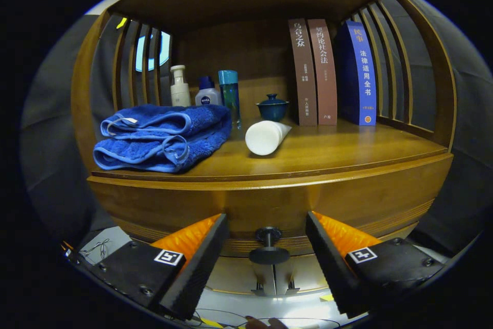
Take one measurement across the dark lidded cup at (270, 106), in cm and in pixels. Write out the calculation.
Actual span ≈ 6.1 cm
Opposite edges: (262, 101), (285, 116)
Span in the image = √((285 − 262)² + (116 − 101)²) = 27 px
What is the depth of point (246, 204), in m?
0.13
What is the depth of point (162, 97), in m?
0.37
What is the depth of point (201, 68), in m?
0.42
